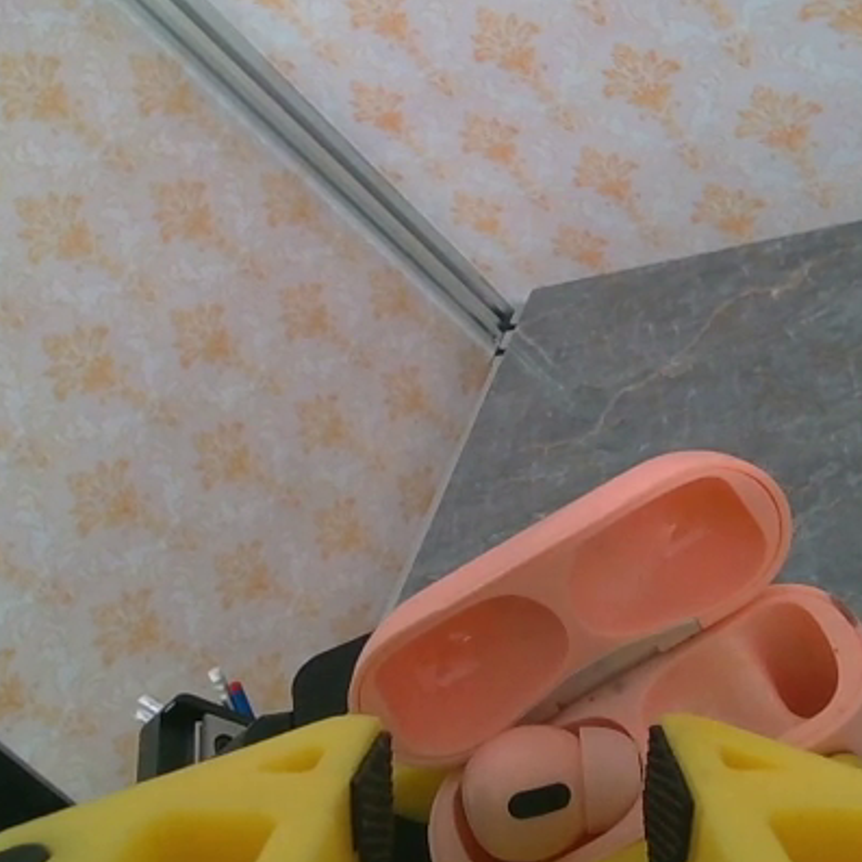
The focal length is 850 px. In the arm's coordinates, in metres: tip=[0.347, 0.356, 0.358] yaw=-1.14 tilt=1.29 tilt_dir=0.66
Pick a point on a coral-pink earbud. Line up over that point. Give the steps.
Coral-pink earbud: at (543, 795)
Where the gripper would land: (585, 787)
Error right in the picture ≈ -0.005 m
Error up in the picture ≈ 0.000 m
Picture right, in the arm's axes = (cos(yaw), sin(yaw)) = (cos(-1.14), sin(-1.14)) = (0.418, -0.909)
Picture up, in the arm's axes = (-sin(yaw), cos(yaw)) = (0.909, 0.418)
Move = error right * picture right + error up * picture up = -0.005 * (0.418, -0.909) + 0.000 * (0.909, 0.418) = (-0.002, 0.005) m
Target = tip + move = (0.347, 0.356) + (-0.002, 0.005) = (0.345, 0.361) m
Length of the move = sqrt((-0.002)^2 + 0.005^2) = 0.005 m
Lined up before the move (within 0.02 m)? 0.005 < 0.02, so yes
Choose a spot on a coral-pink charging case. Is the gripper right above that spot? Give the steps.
Coral-pink charging case: at (598, 613)
Where the gripper would land: (585, 787)
Error right in the picture ≈ 0.005 m
Error up in the picture ≈ 0.021 m
Picture right, in the arm's axes = (cos(yaw), sin(yaw)) = (cos(-1.14), sin(-1.14)) = (0.418, -0.909)
Picture up, in the arm's axes = (-sin(yaw), cos(yaw)) = (0.909, 0.418)
Move = error right * picture right + error up * picture up = 0.005 * (0.418, -0.909) + 0.021 * (0.909, 0.418) = (0.021, 0.004) m
Target = tip + move = (0.347, 0.356) + (0.021, 0.004) = (0.368, 0.360) m
Length of the move = sqrt(0.021^2 + 0.004^2) = 0.021 m
Lined up (within 0.02 m)? 0.021 >= 0.02, so no
